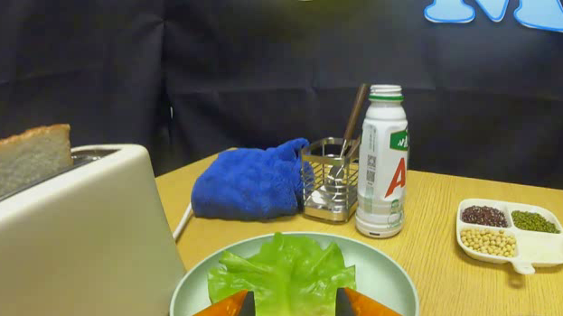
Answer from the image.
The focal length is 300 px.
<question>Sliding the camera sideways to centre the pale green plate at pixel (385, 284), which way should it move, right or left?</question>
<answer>Right</answer>
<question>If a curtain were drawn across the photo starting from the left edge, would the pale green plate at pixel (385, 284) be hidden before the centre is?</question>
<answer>No</answer>
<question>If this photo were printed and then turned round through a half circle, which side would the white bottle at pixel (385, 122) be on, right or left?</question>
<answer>Left</answer>
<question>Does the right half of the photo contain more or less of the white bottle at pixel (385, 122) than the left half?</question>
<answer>More</answer>
